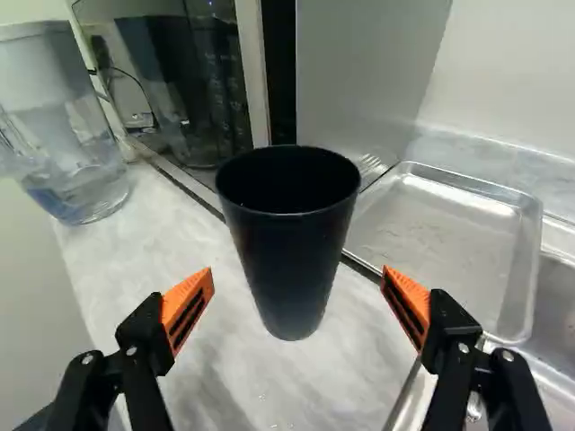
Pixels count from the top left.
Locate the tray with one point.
(440,238)
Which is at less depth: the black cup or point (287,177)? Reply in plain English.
I'd say the black cup.
